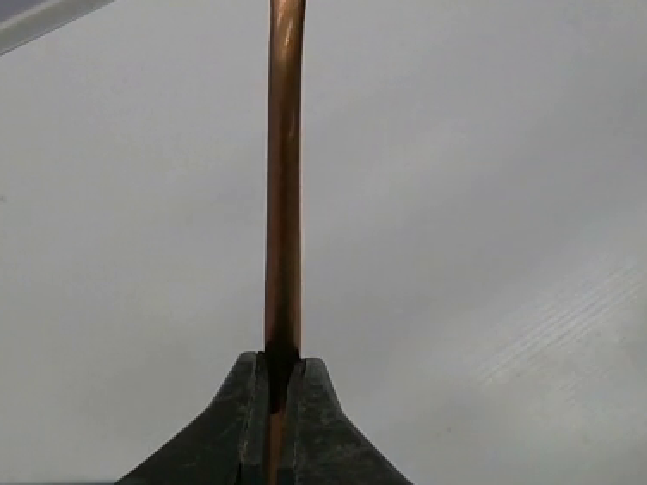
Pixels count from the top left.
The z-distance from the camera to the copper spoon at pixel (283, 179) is 13.7 cm.
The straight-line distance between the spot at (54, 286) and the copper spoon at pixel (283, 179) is 37.9 cm.
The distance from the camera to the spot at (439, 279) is 45.8 cm.
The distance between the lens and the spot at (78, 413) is 42.4 cm.
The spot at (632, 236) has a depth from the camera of 46.6 cm.
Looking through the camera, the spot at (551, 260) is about 46.0 cm away.
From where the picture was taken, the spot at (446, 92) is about 53.0 cm away.
